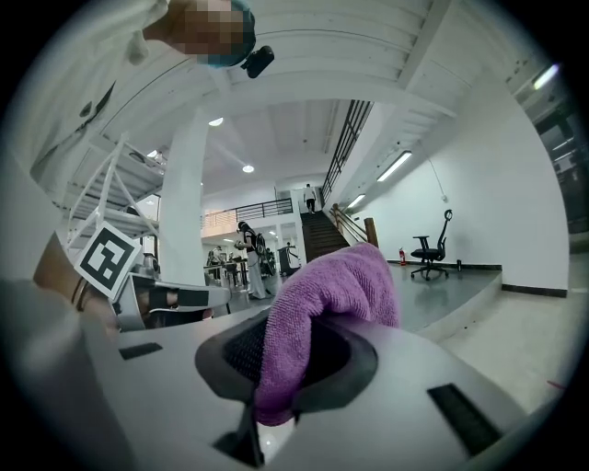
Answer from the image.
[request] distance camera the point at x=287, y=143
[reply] 18.8 feet
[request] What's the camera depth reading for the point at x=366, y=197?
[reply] 14.9 feet
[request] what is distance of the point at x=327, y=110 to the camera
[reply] 13.7 feet
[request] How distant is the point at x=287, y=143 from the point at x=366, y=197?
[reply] 14.2 feet
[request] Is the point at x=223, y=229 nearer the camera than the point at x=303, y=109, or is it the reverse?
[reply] The point at x=303, y=109
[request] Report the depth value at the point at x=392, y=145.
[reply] 6.9 feet
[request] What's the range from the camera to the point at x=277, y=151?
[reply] 20.2 feet
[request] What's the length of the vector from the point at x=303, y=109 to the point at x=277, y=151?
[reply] 8.0 feet
